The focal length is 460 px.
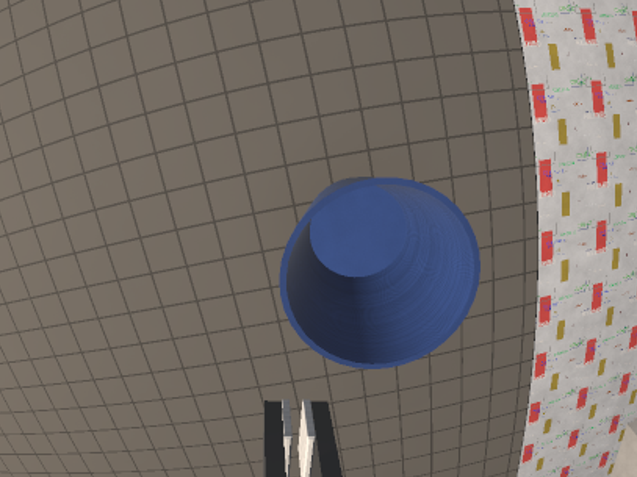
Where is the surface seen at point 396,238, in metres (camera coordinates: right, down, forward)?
(0.047, 0.000, 0.276)

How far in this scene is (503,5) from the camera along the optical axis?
241 mm

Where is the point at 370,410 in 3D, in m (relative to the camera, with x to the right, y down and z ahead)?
(0.040, 0.125, 0.319)

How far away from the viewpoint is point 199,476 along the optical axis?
33.2cm

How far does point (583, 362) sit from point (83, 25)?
1335 mm

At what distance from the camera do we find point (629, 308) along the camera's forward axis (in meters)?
1.078

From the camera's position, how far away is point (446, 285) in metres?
0.226

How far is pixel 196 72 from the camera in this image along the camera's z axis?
24.3 cm

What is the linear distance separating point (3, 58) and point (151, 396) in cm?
25.7

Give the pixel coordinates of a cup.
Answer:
(379, 271)

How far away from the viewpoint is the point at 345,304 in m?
0.254

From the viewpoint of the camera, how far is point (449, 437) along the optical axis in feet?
1.094

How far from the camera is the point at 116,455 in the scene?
12.68 inches
